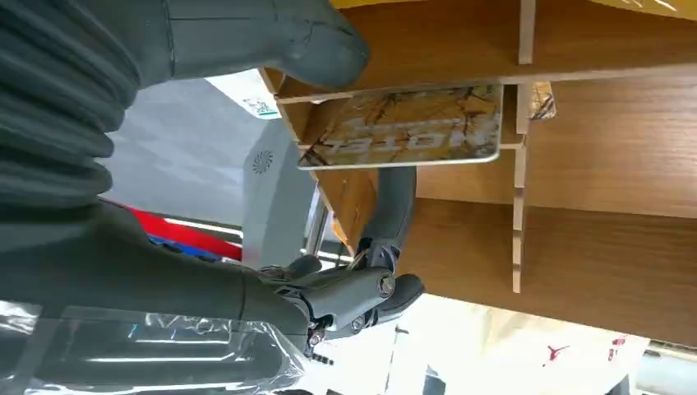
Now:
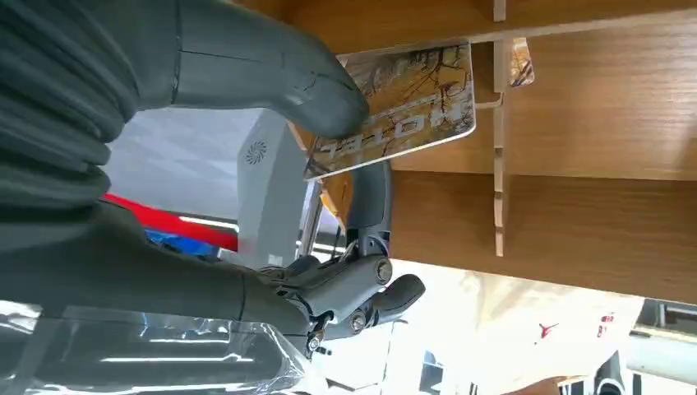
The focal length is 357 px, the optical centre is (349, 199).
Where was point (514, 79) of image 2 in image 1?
[535, 112]
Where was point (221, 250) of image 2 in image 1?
[225, 259]
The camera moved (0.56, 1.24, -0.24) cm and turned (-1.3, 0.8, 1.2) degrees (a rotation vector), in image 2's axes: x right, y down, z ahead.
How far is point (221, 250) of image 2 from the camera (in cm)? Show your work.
Same point in image 1: (225, 259)
Lens distortion: small
With the camera's turn undone = (225, 259) rotated by (1.3, -0.8, -1.2) degrees = (221, 254)
Disparity in y = 254 - 250 = 4 px, too small to triangulate
Estimated depth ≈ 112.2 cm
